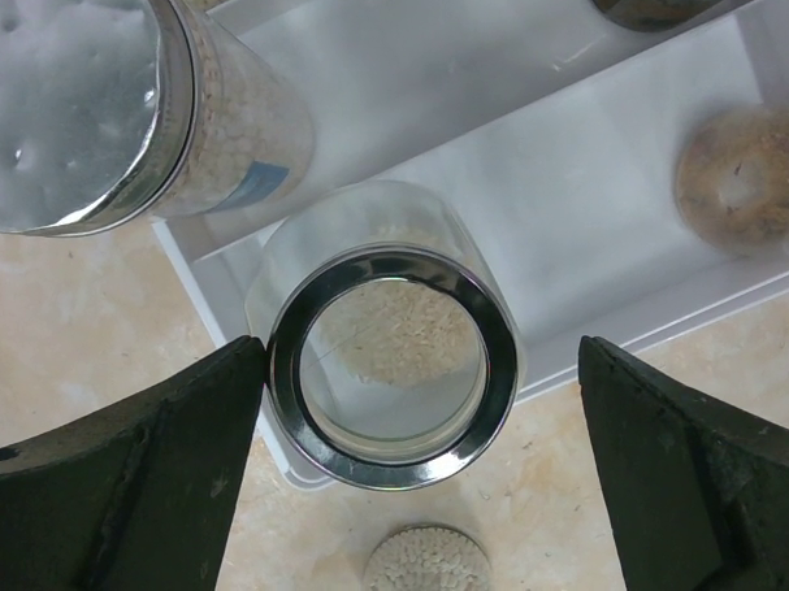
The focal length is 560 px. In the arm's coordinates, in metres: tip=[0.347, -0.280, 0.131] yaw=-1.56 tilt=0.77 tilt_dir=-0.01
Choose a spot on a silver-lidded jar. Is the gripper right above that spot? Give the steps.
Silver-lidded jar: at (72, 109)
Going straight down, the gripper lands at: (415, 296)
Offset right in the picture ≈ -0.061 m
Offset up in the picture ≈ 0.054 m
Picture right, in the arm's axes = (cos(yaw), sin(yaw)) = (cos(-1.56), sin(-1.56)) = (0.011, -1.000)
Picture up, in the arm's axes = (-sin(yaw), cos(yaw)) = (1.000, 0.011)
Move = offset right × picture right + offset up × picture up = -0.061 × (0.011, -1.000) + 0.054 × (1.000, 0.011) = (0.053, 0.062) m
New position = tip + move = (0.347, -0.280) + (0.053, 0.062) = (0.400, -0.218) m
Length of the move = √(0.053² + 0.062²) = 0.082 m
Lined up (within 0.02 m)? 0.082 ≥ 0.02, so no
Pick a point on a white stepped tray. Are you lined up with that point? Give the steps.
White stepped tray: at (485, 96)
Going straight down, the gripper lands at: (415, 296)
Offset right in the picture ≈ 0.031 m
Offset up in the picture ≈ 0.089 m
Picture right, in the arm's axes = (cos(yaw), sin(yaw)) = (cos(-1.56), sin(-1.56)) = (0.011, -1.000)
Picture up, in the arm's axes = (-sin(yaw), cos(yaw)) = (1.000, 0.011)
Move = offset right × picture right + offset up × picture up = 0.031 × (0.011, -1.000) + 0.089 × (1.000, 0.011) = (0.089, -0.030) m
New position = tip + move = (0.347, -0.280) + (0.089, -0.030) = (0.436, -0.310) m
Length of the move = √(0.089² + (-0.030)²) = 0.094 m
Lined up (within 0.02 m)? 0.094 ≥ 0.02, so no
